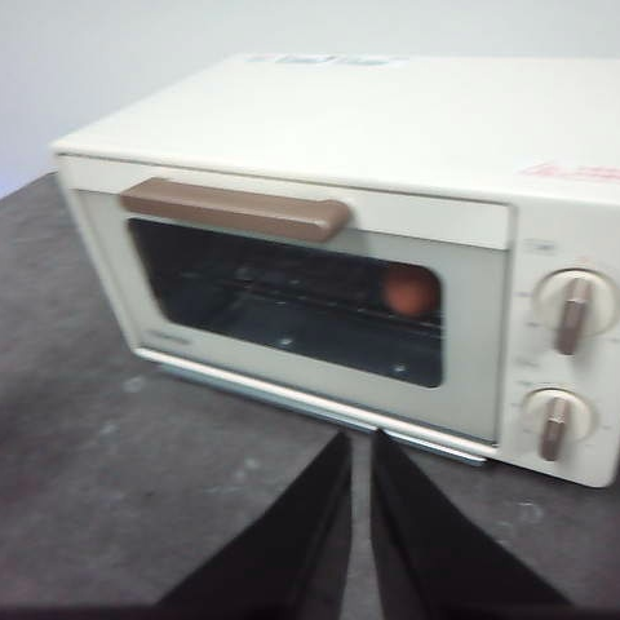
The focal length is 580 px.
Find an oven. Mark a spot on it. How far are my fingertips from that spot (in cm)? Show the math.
Where the fingertips would meet: pixel (362, 447), depth ≈ 12.3 cm
Oven: pixel (451, 129), depth ≈ 31.8 cm
Forward = object depth - fingertip depth = 31.8 - 12.3 = 19.5 cm
Right of the fingertips ≈ 5.0 cm
Down from the fingertips ≈ -12.7 cm
Distance = √(forward² + right² + down²) = √(19.5² + 5.0² + (-12.7)²) = 23.8 cm
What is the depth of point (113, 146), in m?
0.351
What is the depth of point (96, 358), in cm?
51.4
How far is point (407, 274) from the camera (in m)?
0.328
